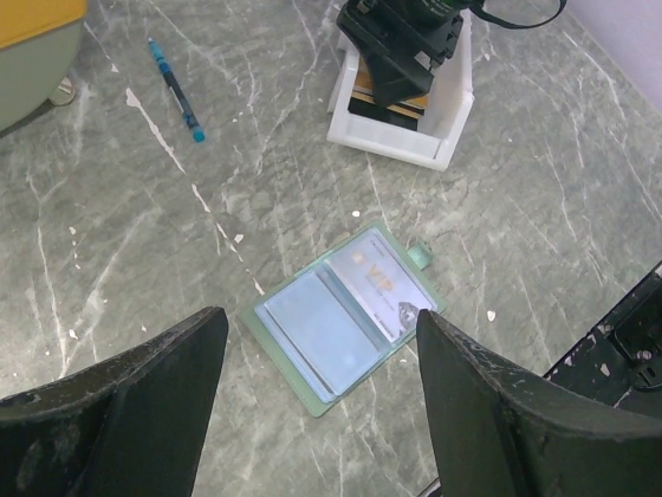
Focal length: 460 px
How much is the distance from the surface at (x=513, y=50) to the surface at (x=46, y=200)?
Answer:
Roughly 55.7cm.
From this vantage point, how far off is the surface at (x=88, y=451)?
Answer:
Roughly 7.3cm.
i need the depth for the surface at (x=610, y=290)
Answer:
Roughly 48.4cm.
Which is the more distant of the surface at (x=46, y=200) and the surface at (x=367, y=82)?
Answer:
The surface at (x=367, y=82).
